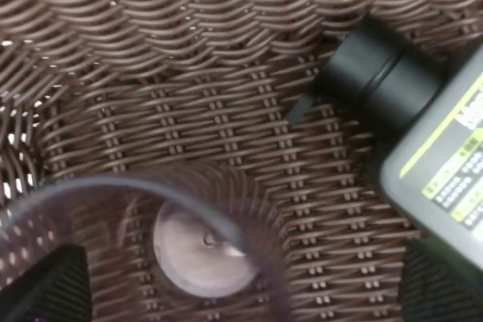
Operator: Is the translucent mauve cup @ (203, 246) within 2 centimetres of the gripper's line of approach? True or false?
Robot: False
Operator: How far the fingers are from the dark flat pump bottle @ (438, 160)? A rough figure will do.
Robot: Approx. 7 centimetres
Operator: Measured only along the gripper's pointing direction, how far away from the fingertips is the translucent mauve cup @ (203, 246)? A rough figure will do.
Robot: Approx. 6 centimetres
